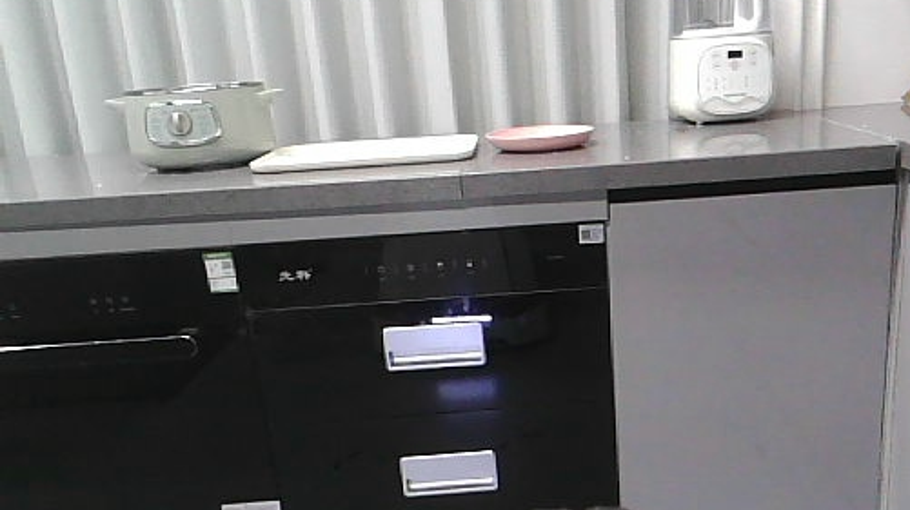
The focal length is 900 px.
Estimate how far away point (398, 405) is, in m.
1.516
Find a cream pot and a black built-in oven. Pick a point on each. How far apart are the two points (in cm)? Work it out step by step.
Cream pot: pixel (207, 124), depth ≈ 152.4 cm
Black built-in oven: pixel (438, 378), depth ≈ 150.2 cm
Gap in the image plane ≈ 57.7 cm
Depth gap = 152.4 − 150.2 = 2.2 cm
Total distance = √(gap in the image plane² + depth gap²) = √(57.7² + 2.2²) = 57.7 cm
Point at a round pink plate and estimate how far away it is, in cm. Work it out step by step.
Location: (527, 138)
Edge pixels: (487, 138), (587, 138)
Apparent size = 587 − 487 = 100 px
Real size ≈ 17.4 cm
Depth = focal length × real size / apparent size = 900 × 17.4 / 100 = 156.6 cm
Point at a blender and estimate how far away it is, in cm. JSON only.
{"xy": [720, 24], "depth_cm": 182.2}
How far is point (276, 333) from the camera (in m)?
1.460
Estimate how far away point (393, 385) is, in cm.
150.2
